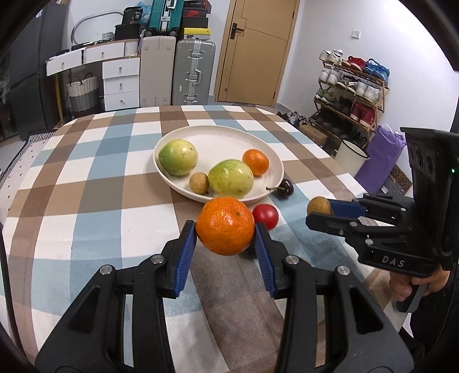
- The yellow-green round fruit at pixel (177,157) doesn't move. Which way, right or left, does the red tomato at pixel (263,213) need to travel in the image to reach it?
= left
- Keeping the yellow-green round fruit at pixel (177,157) where it is, which way must the dark cherry be moved to reach it, right or left?
= left
- If the dark cherry stays put, which way does the cream plate at pixel (215,144) go to reach it, right or left?
= right
